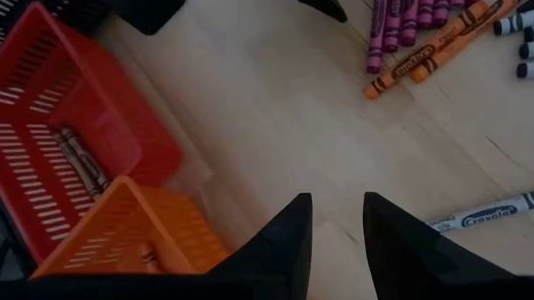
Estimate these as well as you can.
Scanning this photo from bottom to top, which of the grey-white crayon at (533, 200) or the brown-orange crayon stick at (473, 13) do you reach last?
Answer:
the brown-orange crayon stick
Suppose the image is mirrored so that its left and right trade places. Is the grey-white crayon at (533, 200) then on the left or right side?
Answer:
left
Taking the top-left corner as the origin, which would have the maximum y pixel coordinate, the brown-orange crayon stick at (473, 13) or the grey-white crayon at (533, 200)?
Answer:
the grey-white crayon
